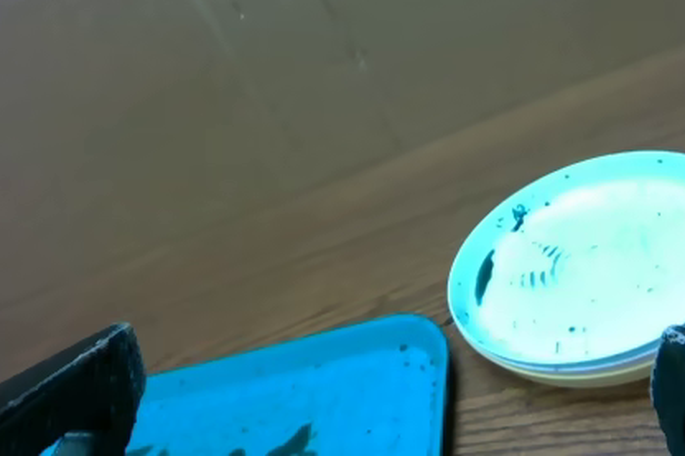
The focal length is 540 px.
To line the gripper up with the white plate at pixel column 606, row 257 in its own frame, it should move 5 inches to the right and 5 inches down.
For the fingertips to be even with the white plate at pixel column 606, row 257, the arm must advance 8 inches.
